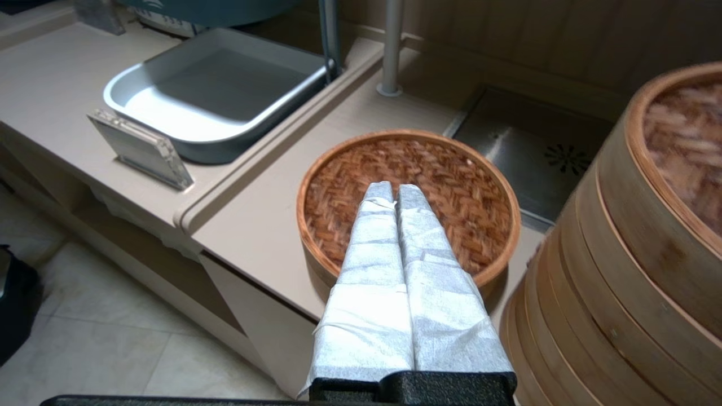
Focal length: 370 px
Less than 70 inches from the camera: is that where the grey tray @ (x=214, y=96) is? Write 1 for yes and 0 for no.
1

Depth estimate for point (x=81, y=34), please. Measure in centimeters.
102.1 centimeters

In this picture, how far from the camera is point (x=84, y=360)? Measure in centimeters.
126.8 centimeters

